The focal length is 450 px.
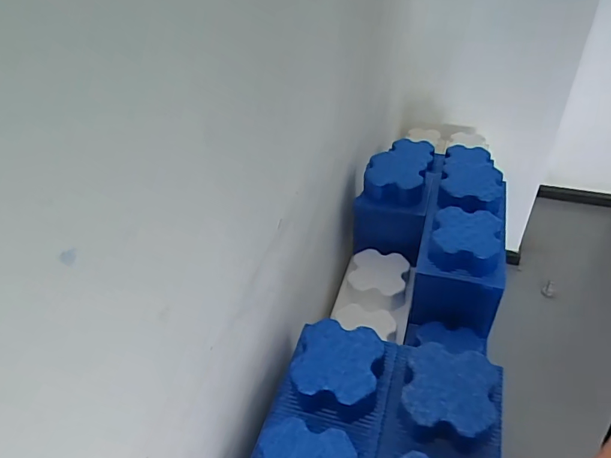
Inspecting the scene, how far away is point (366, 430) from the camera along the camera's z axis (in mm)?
593

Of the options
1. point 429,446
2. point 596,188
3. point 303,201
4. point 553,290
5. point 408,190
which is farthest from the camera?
point 596,188

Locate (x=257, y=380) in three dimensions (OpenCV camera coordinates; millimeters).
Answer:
(-65, 209, 637)

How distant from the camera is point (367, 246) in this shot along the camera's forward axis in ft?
3.21

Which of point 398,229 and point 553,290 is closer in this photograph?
point 398,229

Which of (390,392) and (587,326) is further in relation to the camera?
(587,326)

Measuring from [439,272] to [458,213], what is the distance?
124mm

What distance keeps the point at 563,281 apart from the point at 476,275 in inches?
54.64

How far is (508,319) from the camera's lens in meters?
1.79

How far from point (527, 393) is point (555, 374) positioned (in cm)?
13.9

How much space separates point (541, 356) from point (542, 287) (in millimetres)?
312

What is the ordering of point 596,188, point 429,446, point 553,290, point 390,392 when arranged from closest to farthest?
point 429,446
point 390,392
point 553,290
point 596,188

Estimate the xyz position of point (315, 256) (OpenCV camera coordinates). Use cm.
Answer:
(1.9, 4.6, 77.6)

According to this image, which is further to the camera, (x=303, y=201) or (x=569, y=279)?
(x=569, y=279)

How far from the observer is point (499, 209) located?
0.83m

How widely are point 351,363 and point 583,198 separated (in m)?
2.15

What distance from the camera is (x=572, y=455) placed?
1.51 meters

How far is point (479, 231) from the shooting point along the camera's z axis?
2.550ft

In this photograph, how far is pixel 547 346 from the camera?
1723 millimetres

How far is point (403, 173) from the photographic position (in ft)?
2.97

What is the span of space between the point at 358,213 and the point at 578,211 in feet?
5.76

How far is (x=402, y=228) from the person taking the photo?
3.039 ft

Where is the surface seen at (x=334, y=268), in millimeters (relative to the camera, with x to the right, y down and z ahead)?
(53, 71, 824)
